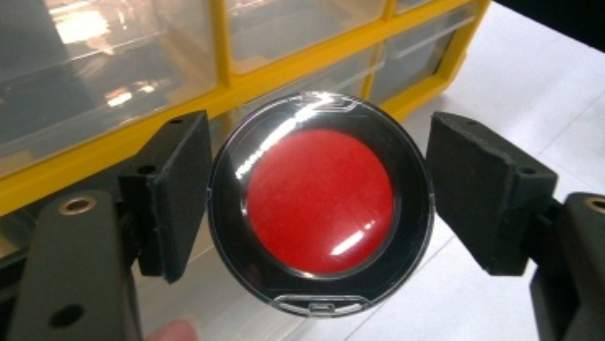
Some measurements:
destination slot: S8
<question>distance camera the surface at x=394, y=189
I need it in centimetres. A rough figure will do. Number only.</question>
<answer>9</answer>
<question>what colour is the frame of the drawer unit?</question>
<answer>yellow</answer>
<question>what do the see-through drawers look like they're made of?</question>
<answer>clear plastic</answer>
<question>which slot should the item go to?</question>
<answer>slot S8</answer>
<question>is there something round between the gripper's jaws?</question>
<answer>yes, there's a round item between the jaws.</answer>
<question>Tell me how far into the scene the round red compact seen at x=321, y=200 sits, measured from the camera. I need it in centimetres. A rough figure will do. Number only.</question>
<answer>9</answer>
